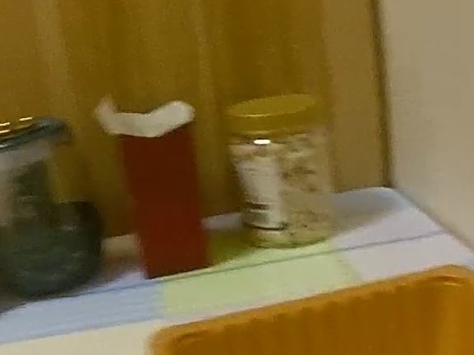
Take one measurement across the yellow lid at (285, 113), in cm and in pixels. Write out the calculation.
True size ≈ 9.0 cm
Endpoints: (228, 123), (320, 108)
Apparent size = √((320 − 228)² + (123 − 108)²) = 93 px
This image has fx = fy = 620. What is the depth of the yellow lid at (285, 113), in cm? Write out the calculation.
Distance = focal length × true size ÷ apparent size = 620 × 9.0 ÷ 93 = 60.0 cm
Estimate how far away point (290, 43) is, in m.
0.647
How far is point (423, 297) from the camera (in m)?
0.379
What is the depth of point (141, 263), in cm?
58.2
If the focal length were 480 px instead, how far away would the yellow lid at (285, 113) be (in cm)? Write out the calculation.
Distance = focal length × true size ÷ apparent size = 480 × 9.0 ÷ 93 = 46.5 cm
